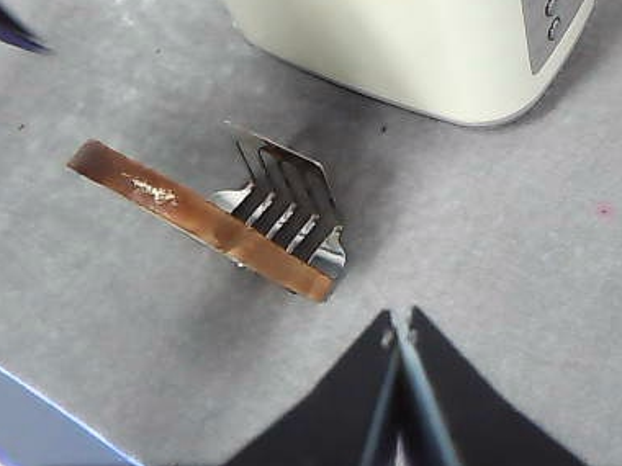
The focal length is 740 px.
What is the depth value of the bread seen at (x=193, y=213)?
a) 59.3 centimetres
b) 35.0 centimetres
b
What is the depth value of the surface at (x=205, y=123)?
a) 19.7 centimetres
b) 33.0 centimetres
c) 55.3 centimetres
c
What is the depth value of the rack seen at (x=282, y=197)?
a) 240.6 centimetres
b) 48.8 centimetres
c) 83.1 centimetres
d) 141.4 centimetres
b
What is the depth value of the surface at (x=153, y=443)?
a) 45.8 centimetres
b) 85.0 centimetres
a
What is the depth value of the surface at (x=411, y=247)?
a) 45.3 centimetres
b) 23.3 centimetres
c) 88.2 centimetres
a
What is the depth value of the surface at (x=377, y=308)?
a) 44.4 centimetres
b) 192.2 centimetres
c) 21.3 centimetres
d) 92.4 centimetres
a
